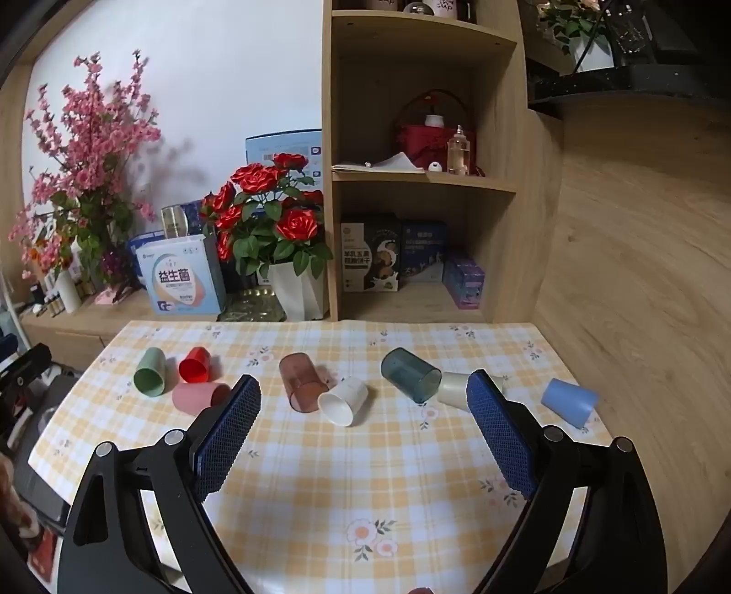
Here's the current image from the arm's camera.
[request] I'd like the distance from the camera to pixel x=435, y=154.
[reply] 67.0 cm
[request] Pixel x=229, y=235: more than 20 cm from the lens or not?
[reply] yep
[request] From this vantage point, how far off is pixel x=408, y=332?
[reply] 65.6 cm
[request] From this vantage point, how far off is pixel x=292, y=220?
[reply] 52.2 cm
[request] Work out how far pixel x=535, y=182 is from the camera's viewpoint.
[reply] 52.0 cm
